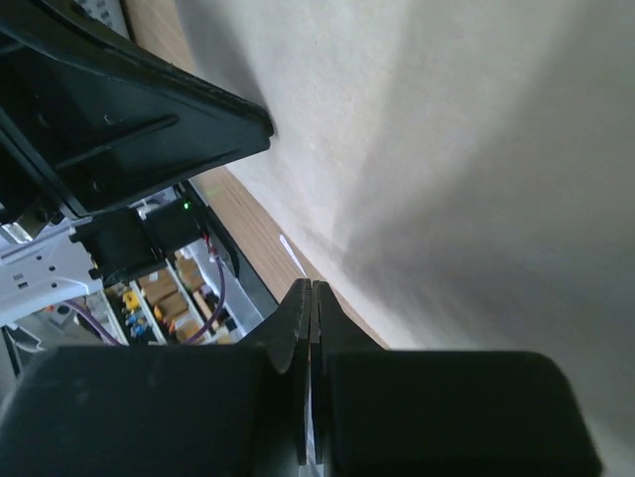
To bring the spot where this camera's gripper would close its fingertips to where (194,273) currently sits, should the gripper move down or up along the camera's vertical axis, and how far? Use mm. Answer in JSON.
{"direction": "down", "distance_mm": 319}

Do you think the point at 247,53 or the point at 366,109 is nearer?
the point at 366,109

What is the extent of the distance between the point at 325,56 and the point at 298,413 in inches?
3.99

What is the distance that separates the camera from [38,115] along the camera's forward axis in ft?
0.461

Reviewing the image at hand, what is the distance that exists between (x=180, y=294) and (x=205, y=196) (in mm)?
3523

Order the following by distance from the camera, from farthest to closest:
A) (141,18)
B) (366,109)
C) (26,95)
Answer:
(141,18), (26,95), (366,109)

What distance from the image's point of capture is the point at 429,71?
89 millimetres

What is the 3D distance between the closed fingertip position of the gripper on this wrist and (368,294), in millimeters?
47

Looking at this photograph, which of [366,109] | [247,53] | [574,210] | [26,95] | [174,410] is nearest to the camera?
[174,410]

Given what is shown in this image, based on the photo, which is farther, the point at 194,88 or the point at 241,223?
the point at 241,223

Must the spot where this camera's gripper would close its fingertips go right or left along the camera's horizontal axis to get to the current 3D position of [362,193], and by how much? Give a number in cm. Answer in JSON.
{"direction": "right", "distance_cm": 1.9}

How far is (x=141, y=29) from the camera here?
0.327 m

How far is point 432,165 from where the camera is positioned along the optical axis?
0.104 metres

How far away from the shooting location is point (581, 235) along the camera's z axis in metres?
0.079

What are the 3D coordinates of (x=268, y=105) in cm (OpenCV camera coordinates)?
(-2.2, -5.9, 17.2)

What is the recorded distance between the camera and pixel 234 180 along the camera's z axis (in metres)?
0.317

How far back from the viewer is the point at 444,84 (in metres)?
0.088

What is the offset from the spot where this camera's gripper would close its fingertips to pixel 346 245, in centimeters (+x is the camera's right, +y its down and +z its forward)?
(1.5, -1.4, 2.8)

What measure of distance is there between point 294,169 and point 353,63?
3.06 inches

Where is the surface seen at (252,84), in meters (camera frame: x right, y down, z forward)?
(-0.030, -0.070, 0.176)

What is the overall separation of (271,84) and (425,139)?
8.3cm

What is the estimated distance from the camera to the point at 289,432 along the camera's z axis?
0.063m

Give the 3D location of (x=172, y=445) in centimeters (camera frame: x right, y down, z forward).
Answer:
(-1.1, 1.6, 3.0)

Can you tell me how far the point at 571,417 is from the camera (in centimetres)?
3.1

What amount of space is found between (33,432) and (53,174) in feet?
0.469

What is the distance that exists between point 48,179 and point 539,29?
163 millimetres

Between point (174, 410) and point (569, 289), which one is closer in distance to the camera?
point (174, 410)
